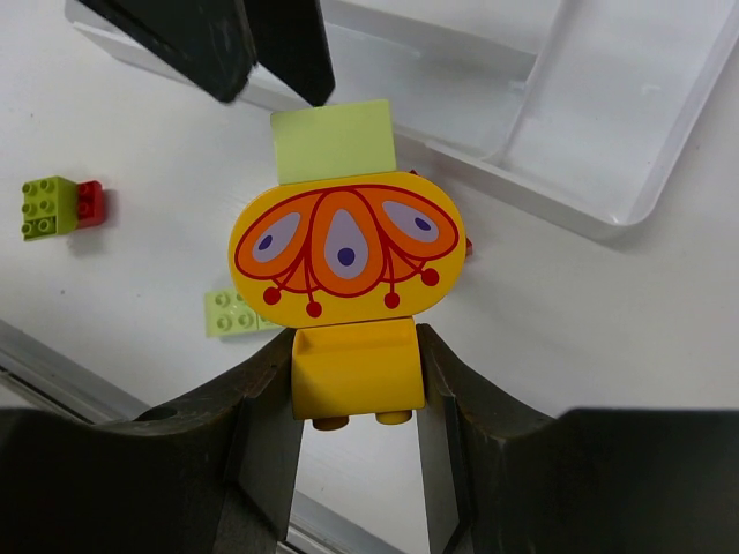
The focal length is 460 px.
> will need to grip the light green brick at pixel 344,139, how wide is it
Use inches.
0.7 in.
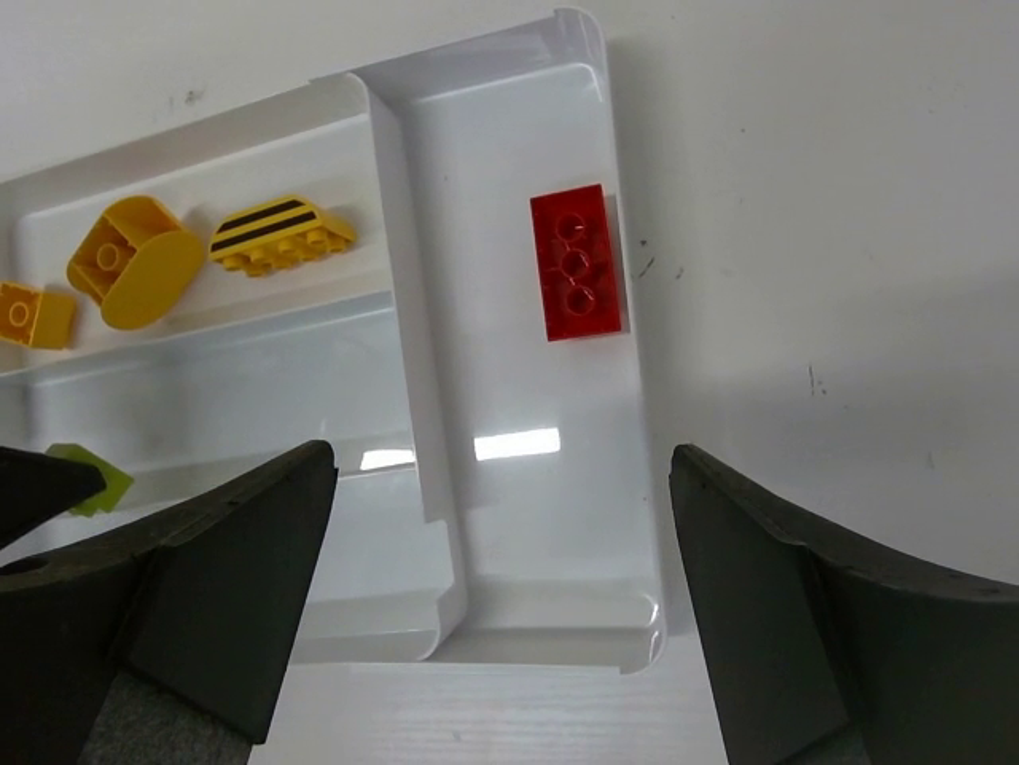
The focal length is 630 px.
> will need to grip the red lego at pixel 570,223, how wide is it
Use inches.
1.2 in.
